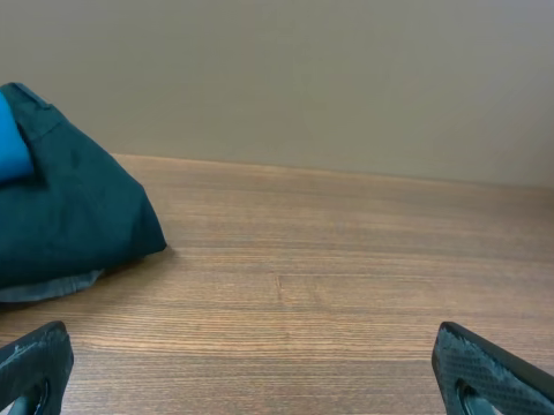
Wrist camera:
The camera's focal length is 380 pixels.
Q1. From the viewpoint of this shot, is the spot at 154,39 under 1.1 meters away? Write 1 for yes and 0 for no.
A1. 1

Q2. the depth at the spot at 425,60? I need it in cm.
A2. 56.5 centimeters.

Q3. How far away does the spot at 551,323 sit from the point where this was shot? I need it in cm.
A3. The camera is 39.0 centimeters from the spot at 551,323.

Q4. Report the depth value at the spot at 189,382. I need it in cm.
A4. That's 26.7 centimeters.

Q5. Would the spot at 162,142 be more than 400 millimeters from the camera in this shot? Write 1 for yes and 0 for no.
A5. 1

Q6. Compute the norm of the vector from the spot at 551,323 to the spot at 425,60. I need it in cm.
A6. Looks like 38.2 centimeters.

